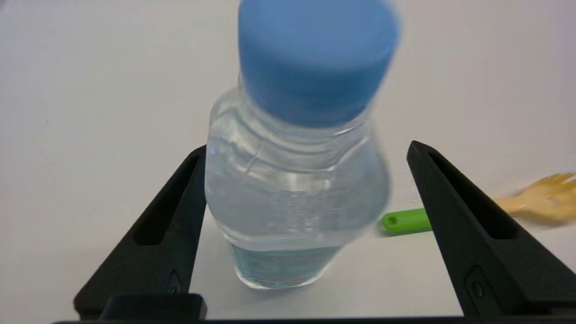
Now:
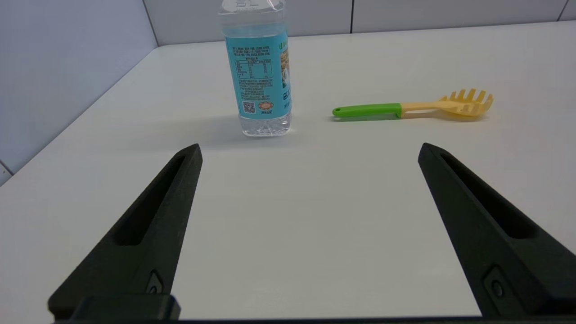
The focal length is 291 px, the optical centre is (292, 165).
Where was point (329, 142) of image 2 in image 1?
[390, 298]
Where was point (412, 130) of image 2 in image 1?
hidden
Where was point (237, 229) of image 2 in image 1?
out of view
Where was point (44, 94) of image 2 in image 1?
out of view
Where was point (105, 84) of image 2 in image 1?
out of view
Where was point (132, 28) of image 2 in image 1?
out of view
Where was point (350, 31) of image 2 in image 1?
out of view
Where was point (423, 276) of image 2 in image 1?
out of view
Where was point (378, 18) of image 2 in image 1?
out of view
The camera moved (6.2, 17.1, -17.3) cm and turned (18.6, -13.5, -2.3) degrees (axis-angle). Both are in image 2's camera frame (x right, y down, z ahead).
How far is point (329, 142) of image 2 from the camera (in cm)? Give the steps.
Match in image 1: (390, 298)
Lens distortion: small
With the camera's turn undone = (390, 298) rotated by (-18.6, 13.5, 2.3) degrees = (506, 479)
Parallax in y = 479 - 142 = 337 px
Pixels from centre = 479 - 165 = 314 px
Depth = (focal length * move down - pixels from centre * move ahead) / parallax = (291 * 17.1 - 314 * (-17.3)) / 337 = (4976.1 - (-5432.2)) / 337 = 10408.3 / 337 = 30.9 cm
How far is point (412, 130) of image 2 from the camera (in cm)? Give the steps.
Match in image 1: hidden, so can't triangulate
Estimated depth ≈ 31.6 cm
